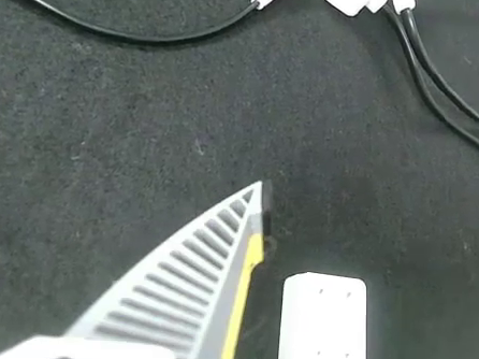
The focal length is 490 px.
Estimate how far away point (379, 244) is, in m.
0.230
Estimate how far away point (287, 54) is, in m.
0.248
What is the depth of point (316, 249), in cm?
21.4
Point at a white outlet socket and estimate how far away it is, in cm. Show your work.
Pixel: (323, 333)
Edges: (280, 327), (365, 327)
Size in pixels = 365 − 280 = 85 px
Physical size ≈ 3.3 cm
Depth = focal length × physical size / size in pixels = 490 × 3.3 / 85 = 19.0 cm
